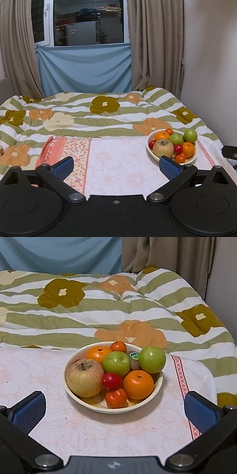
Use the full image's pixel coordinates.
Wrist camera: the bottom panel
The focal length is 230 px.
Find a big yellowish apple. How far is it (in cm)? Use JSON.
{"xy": [84, 377], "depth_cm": 39.6}
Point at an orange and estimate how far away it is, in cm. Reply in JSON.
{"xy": [138, 384], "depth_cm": 41.3}
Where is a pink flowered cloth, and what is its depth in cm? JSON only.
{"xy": [55, 384], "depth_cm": 46.7}
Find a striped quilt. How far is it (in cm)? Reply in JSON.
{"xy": [61, 310], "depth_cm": 105.9}
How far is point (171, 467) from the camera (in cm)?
5.5
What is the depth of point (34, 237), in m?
1.510
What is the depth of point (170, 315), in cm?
101.5
